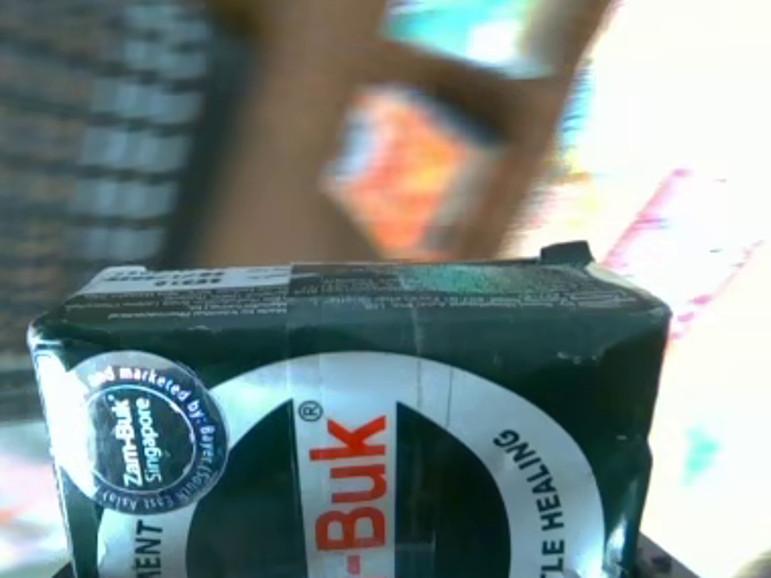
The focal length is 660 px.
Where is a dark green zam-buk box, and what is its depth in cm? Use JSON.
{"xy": [350, 432], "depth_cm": 6.5}
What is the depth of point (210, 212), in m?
0.50
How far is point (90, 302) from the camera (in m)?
0.07
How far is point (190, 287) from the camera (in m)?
0.07
